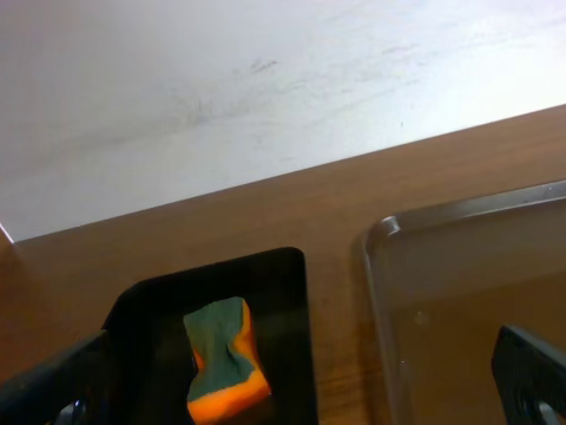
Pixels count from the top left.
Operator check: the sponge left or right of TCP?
left
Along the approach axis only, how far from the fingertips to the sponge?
11.6 centimetres
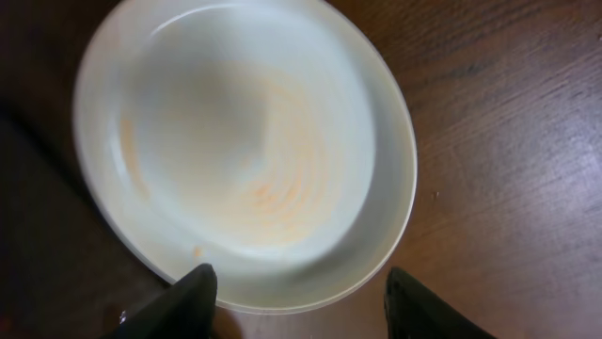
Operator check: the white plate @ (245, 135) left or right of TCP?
left
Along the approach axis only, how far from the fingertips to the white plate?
10.2 centimetres
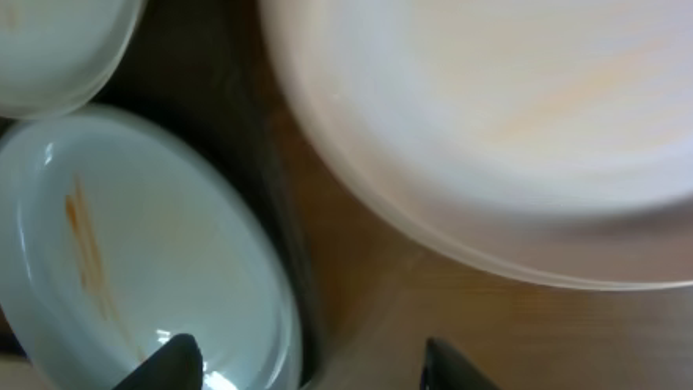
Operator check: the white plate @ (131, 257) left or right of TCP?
left
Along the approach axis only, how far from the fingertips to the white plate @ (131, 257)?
16.0 centimetres
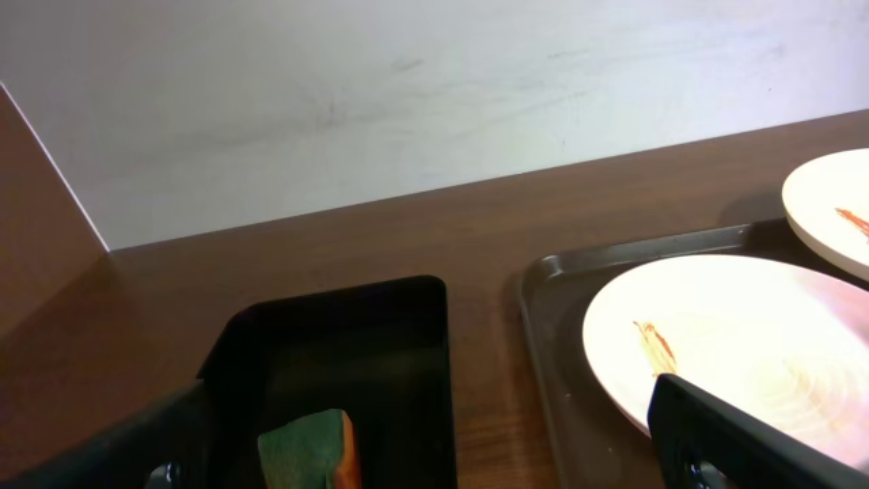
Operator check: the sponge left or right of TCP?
left
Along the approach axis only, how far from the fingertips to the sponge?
10.4 centimetres
